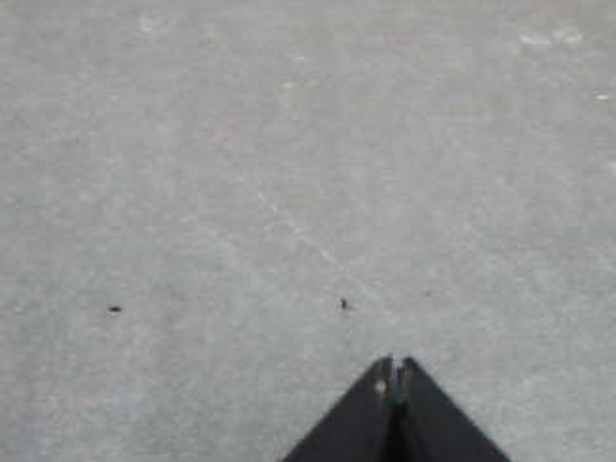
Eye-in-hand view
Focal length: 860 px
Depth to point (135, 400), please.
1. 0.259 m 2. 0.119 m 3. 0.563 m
1
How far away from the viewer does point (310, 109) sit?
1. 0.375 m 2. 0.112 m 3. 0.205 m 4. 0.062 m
1
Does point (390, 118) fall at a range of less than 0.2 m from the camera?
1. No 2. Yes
1
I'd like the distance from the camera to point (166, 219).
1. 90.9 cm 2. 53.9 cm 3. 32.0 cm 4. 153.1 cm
3
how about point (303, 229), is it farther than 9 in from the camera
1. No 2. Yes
2
